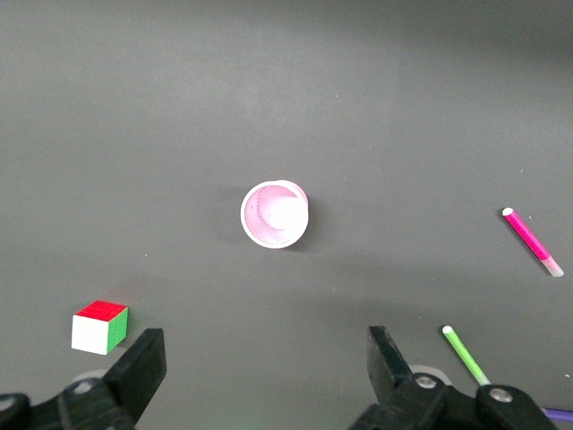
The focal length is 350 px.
Query: How far does the pink cup at 275,213 lie from the point of view of this shot?
[A] 135.1cm
[B] 54.2cm
[C] 85.6cm
[D] 34.3cm
Result: [B] 54.2cm
Query: what depth is the pink marker at 532,243 at
[A] 51.6cm
[B] 17.9cm
[C] 30.4cm
Result: [A] 51.6cm
Query: How far is the pink cup at 275,213 away from the pink marker at 532,243?
[A] 39.0cm
[B] 58.0cm
Result: [A] 39.0cm
